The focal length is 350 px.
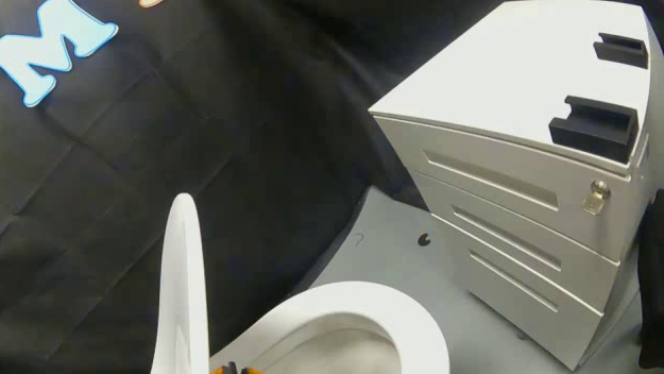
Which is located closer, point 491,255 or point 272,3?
point 491,255

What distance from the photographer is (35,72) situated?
67.3 centimetres

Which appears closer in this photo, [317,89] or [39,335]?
[39,335]

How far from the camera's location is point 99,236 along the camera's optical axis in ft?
2.60

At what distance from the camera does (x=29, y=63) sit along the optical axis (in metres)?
0.66

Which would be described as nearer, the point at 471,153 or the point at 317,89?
the point at 471,153

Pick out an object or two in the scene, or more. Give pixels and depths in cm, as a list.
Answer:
- grey floor [488,361]: 61.1 cm

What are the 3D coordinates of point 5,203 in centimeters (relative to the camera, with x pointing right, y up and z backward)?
(-86.6, -2.0, -63.6)

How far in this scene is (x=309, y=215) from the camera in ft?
3.93

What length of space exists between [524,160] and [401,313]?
0.715 ft

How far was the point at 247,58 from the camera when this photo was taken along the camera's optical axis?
104.5cm

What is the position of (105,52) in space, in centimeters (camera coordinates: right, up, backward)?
(-61.6, 48.1, -79.0)

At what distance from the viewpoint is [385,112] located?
464 mm

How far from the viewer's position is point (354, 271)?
1080mm

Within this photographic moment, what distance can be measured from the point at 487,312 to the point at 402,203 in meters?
0.60

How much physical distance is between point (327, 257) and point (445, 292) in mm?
493

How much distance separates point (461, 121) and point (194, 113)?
821mm

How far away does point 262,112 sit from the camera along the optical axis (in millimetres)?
1083
